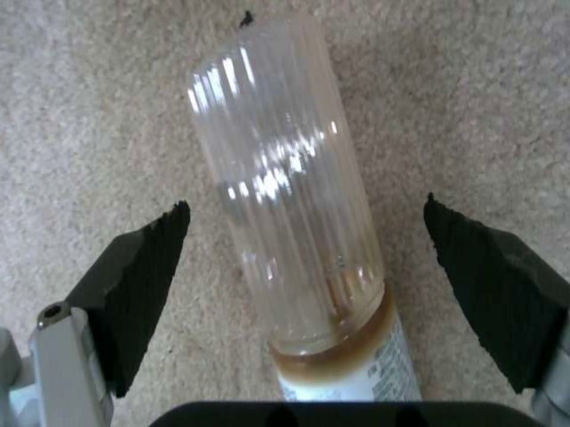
Operator: i need the depth for the spot at pixel (86,258)
I need it in centimetres.
Robot: 17.7
Operator: What's the depth of the spot at pixel (532,134) in this frame, in centimetres?
Robot: 11.5
Operator: Please tell me the depth of the spot at pixel (31,168) as seen from the camera. I need it in centimetres.
Robot: 17.4
Operator: Could you check which is nearer to the camera, the spot at pixel (542,184) or the spot at pixel (4,73)?
Robot: spot at pixel (542,184)
Operator: How far away from the viewer does the spot at pixel (402,363) sit, in centimetres?
Robot: 10.7
Operator: What's the distance between the spot at pixel (532,134) and the spot at pixel (542,184), in centimetres?
Robot: 1.6
